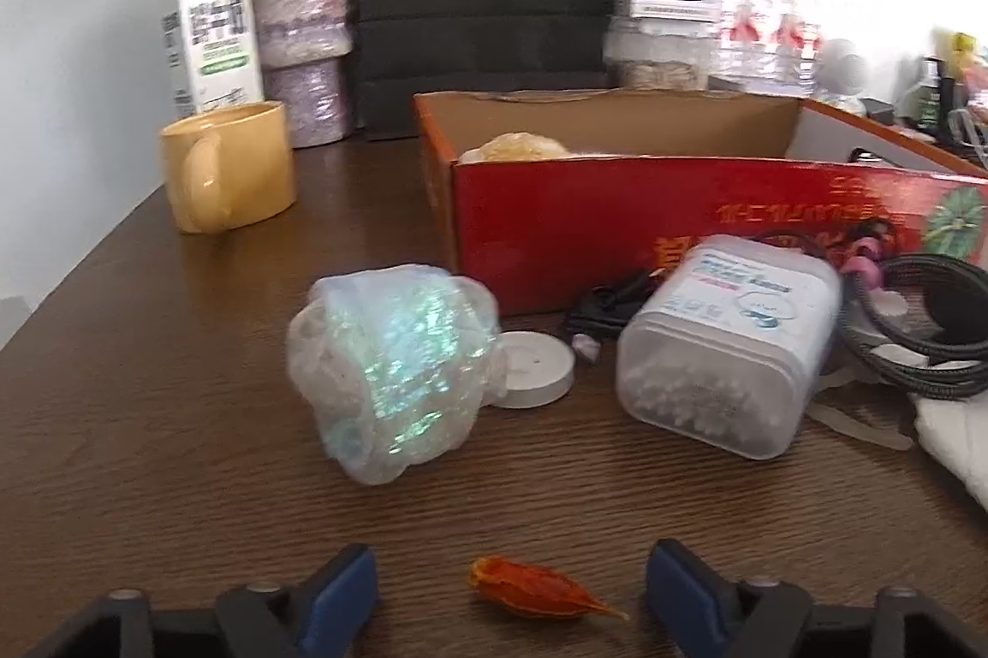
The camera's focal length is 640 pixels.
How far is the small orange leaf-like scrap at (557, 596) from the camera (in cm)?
16.1
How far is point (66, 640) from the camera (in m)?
0.072
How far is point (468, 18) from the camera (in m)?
0.563
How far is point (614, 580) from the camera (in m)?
0.165
